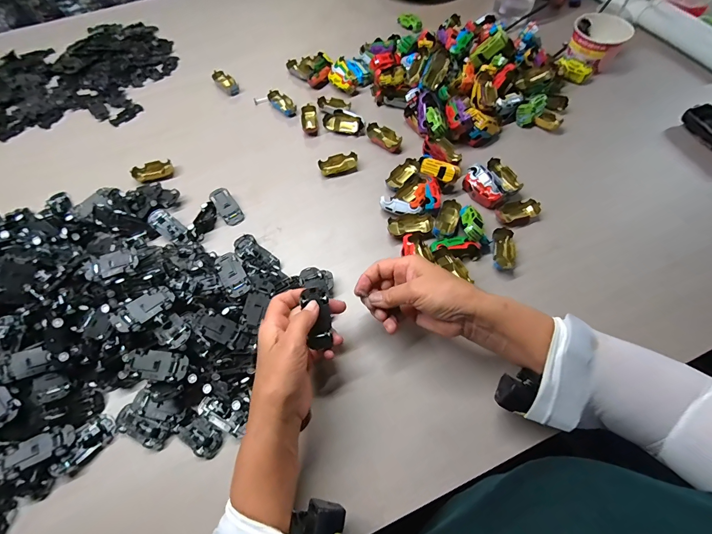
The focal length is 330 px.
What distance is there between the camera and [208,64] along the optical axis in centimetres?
69.6

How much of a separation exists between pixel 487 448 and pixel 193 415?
1.046 ft

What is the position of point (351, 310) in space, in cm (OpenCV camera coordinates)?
(-0.5, 5.7, 42.6)

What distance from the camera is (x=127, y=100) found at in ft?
2.09

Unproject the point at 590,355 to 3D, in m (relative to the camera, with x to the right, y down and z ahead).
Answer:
(0.223, 0.085, 0.316)

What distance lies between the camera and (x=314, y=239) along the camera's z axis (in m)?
0.49

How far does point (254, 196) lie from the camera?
0.53m

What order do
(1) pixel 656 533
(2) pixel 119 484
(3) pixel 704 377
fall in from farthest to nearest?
(2) pixel 119 484 > (3) pixel 704 377 > (1) pixel 656 533

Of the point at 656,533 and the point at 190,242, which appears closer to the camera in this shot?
the point at 656,533

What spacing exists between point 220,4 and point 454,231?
2.787ft

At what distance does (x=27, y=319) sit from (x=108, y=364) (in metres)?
0.11

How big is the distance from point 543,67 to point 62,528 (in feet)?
3.09

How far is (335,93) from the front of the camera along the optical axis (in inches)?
25.62

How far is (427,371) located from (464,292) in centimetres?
12.0

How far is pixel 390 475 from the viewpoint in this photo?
33.9 cm

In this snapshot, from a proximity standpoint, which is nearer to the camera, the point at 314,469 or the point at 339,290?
the point at 314,469

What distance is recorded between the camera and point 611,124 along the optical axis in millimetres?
596

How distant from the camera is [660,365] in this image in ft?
1.05

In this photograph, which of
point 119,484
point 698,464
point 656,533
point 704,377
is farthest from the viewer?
point 119,484

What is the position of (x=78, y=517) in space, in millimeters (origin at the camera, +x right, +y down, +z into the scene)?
(-313, 282, 364)

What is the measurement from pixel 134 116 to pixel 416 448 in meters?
0.74

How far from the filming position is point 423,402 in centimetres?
37.2

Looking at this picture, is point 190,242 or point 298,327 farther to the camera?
point 190,242
